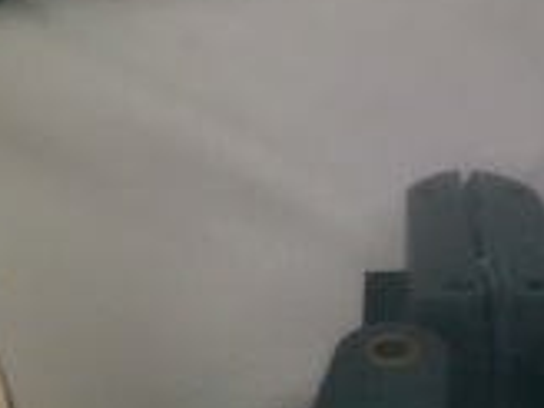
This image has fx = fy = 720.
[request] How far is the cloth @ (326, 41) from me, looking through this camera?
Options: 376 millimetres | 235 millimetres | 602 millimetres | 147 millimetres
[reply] 147 millimetres
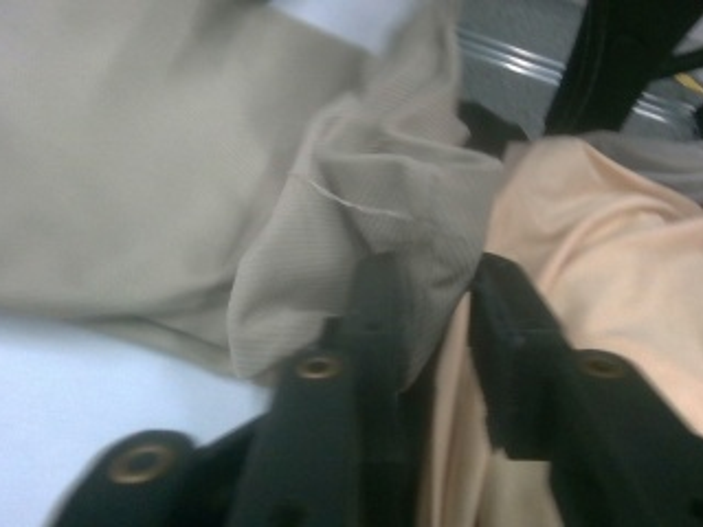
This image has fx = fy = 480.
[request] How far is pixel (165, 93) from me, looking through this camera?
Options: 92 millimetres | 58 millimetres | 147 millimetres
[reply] 147 millimetres
